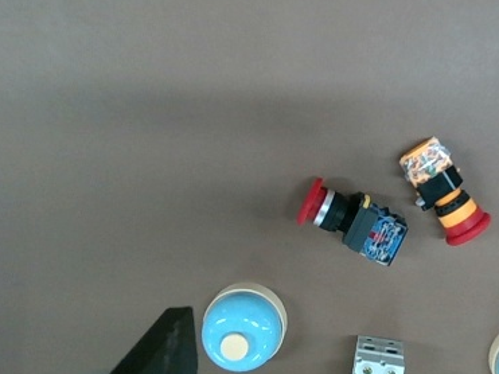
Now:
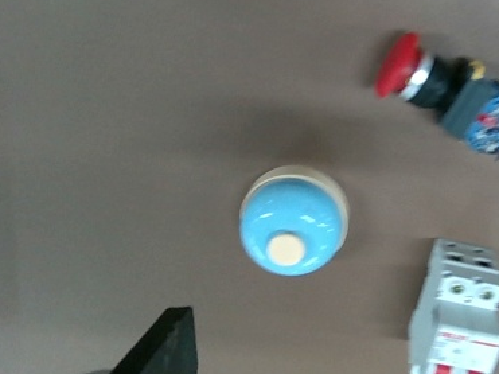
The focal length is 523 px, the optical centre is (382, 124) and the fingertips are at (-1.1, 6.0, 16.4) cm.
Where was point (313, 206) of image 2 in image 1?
[257, 312]
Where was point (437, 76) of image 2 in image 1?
[337, 206]
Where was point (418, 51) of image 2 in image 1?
[324, 190]
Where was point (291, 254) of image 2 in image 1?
[238, 351]
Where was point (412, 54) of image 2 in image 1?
[319, 192]
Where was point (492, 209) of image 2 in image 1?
[396, 307]
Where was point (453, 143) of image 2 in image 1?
[356, 255]
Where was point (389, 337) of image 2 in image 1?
out of view
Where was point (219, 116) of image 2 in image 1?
[188, 247]
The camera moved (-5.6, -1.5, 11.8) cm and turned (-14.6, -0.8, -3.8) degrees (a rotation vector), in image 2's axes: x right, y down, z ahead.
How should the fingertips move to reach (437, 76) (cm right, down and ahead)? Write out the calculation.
In image 1: (337, 206)
Lens distortion: small
With the camera's turn undone = (337, 206) rotated by (14.6, 0.8, 3.8) degrees = (344, 69)
Shift in x = 344 - 437 = -93 px
Pixels from centre = 344 - 382 = -38 px
Depth = (focal length · move right - pixels from centre · move ahead) / shift = (523 · (-5.6) - (-38) · 11.8) / (-93) = (-2928.8 - (-448.4)) / (-93) = -2480.4 / (-93) = 26.7 cm
Right of the camera = (x - centre x) · depth / focal length = (437 - 382) · 26.7 / 523 = 2.8 cm
Down from the camera = (y - centre y) · depth / focal length = (76 - 124) · 26.7 / 523 = -2.5 cm
Offset = (right, down, depth) - fingertips = (2.8, -2.5, 26.7) - (-1.1, 6.0, 16.4) = (3.9, -8.5, 10.3) cm
Between the fingers? no
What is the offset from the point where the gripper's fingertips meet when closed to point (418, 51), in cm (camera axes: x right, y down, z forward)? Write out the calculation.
In image 1: (324, 190)
Lens distortion: small
With the camera's turn undone = (324, 190) rotated by (14.6, 0.8, 3.8) degrees = (332, 52)
Shift in x = 332 - 418 = -86 px
Pixels from centre = 332 - 382 = -50 px
Depth = (focal length · move right - pixels from centre · move ahead) / shift = (523 · (-5.6) - (-50) · 11.8) / (-86) = (-2928.8 - (-590)) / (-86) = -2338.8 / (-86) = 27.2 cm
Right of the camera = (x - centre x) · depth / focal length = (418 - 382) · 27.2 / 523 = 1.9 cm
Down from the camera = (y - centre y) · depth / focal length = (51 - 124) · 27.2 / 523 = -3.8 cm
Offset = (right, down, depth) - fingertips = (1.9, -3.8, 27.2) - (-1.1, 6.0, 16.4) = (3.0, -9.8, 10.8) cm
Between the fingers? no
